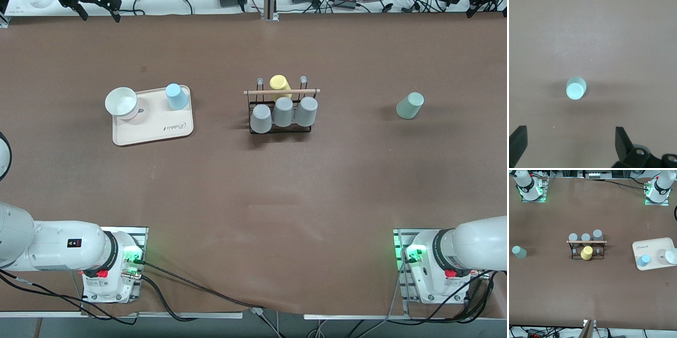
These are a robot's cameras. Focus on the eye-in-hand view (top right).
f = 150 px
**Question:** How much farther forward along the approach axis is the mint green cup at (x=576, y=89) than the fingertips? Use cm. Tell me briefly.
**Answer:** Close to 31.2 centimetres.

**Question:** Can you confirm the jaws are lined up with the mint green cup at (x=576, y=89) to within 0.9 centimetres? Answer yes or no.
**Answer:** No.

